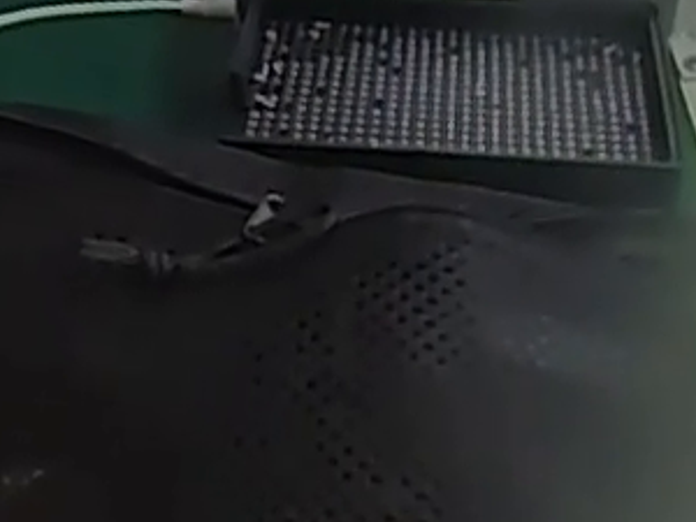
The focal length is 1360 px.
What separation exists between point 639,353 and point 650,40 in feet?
0.495

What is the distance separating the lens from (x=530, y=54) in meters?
0.442

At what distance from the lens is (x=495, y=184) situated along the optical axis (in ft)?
1.221

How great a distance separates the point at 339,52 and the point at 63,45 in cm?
12.8

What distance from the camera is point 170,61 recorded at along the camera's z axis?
508mm

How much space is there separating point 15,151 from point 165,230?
61mm

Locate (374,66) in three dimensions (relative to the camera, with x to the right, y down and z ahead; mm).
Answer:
(9, -64, 442)

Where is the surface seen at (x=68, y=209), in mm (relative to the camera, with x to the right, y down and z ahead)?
(-68, -13, 335)

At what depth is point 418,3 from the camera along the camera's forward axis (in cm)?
44.7

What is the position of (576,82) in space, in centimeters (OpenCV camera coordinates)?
(7.4, -5.8, 43.7)

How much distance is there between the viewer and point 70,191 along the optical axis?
340 mm

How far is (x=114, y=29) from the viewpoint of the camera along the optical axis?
1.683 feet

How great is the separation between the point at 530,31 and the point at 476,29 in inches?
0.70

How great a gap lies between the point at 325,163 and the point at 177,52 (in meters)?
0.143

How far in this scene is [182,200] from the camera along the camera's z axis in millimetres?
330

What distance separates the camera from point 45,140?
0.355 meters

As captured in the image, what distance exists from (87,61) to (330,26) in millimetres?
111

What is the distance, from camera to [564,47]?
441 millimetres
